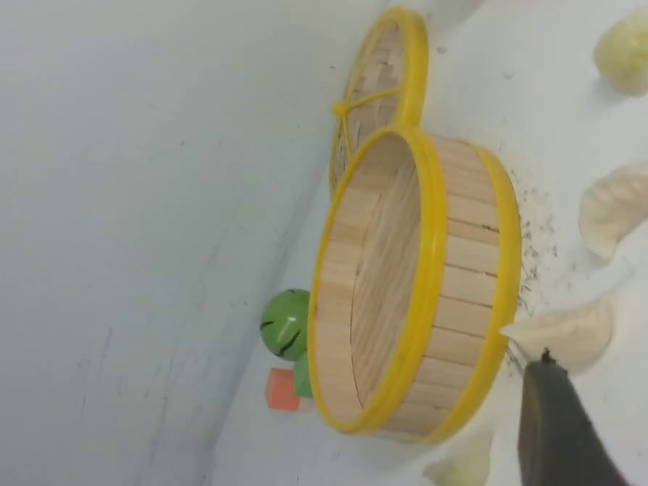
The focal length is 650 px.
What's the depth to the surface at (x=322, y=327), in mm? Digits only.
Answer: 571
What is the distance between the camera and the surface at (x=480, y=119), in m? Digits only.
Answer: 0.481
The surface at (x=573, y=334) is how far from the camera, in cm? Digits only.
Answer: 31.2
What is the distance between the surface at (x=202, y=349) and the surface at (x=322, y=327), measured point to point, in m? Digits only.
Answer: 0.571
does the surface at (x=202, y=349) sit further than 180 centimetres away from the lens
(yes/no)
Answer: No.
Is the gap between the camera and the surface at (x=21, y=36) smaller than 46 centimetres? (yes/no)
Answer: No.
